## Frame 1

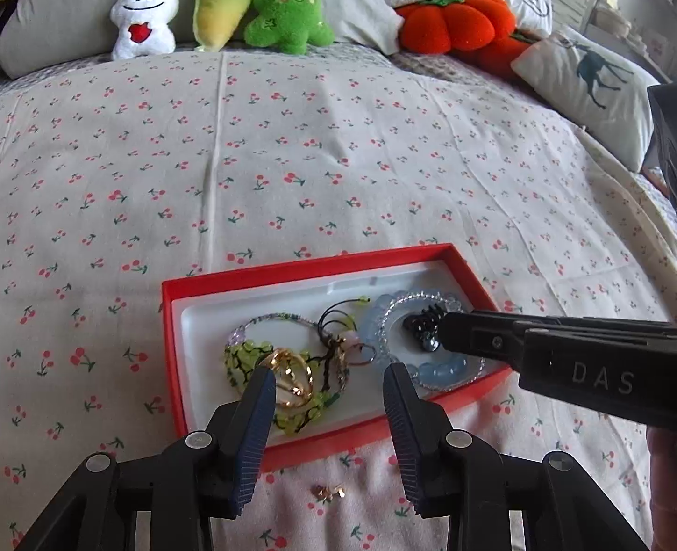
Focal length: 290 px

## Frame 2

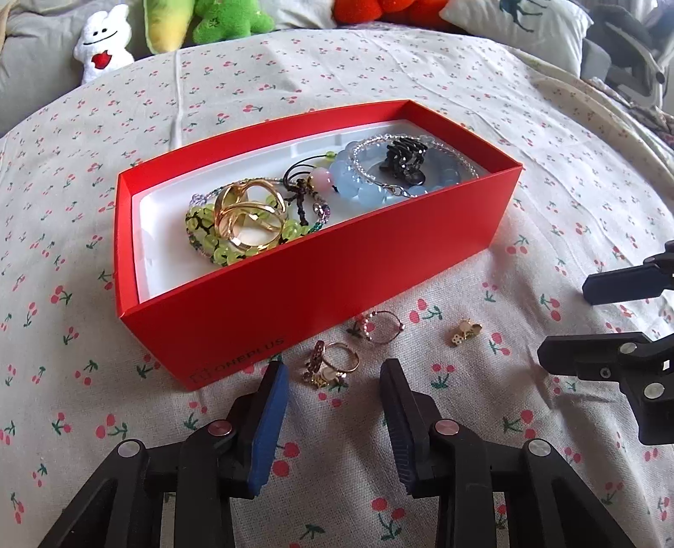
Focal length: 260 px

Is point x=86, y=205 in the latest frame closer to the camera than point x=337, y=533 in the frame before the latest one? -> No
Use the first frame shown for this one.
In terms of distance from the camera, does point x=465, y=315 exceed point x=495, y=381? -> No
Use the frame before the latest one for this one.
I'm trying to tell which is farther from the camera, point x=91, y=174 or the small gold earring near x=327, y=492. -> Point x=91, y=174
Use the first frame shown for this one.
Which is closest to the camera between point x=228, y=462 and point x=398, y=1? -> Point x=228, y=462
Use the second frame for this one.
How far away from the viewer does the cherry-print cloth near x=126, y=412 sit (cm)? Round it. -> Approximately 10 cm
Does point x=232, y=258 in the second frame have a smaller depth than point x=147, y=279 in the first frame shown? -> Yes
